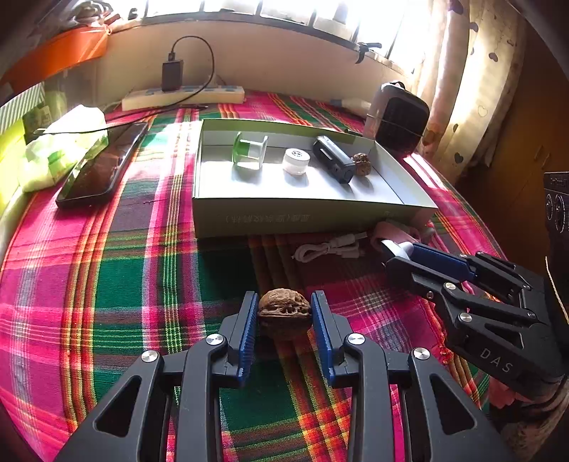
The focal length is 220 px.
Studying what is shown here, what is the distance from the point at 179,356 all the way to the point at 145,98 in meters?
0.44

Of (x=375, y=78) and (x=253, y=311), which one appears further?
(x=375, y=78)

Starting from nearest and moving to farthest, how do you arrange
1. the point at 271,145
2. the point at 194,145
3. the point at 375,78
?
1. the point at 194,145
2. the point at 271,145
3. the point at 375,78

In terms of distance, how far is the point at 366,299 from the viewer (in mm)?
145

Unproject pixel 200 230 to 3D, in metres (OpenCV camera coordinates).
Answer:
(-0.055, -0.007, 0.137)

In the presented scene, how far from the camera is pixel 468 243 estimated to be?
9.56 inches

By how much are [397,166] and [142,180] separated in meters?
0.29

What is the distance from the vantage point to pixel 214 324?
0.11m

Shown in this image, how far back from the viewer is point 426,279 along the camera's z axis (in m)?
0.11

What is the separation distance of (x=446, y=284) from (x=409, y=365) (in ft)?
0.20

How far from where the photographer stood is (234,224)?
0.14m

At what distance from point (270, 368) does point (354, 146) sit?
287 mm

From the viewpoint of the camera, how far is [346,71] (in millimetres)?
461

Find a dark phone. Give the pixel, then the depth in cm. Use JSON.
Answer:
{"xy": [103, 166], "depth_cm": 16.6}

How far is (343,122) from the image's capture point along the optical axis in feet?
1.42

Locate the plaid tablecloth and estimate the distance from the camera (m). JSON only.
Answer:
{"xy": [142, 277], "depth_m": 0.117}

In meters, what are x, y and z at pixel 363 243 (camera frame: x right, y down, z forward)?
(0.069, 0.001, 0.182)

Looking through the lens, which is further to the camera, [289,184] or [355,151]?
[355,151]

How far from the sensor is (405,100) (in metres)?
0.27

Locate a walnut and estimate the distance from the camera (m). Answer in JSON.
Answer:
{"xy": [283, 313], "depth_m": 0.104}
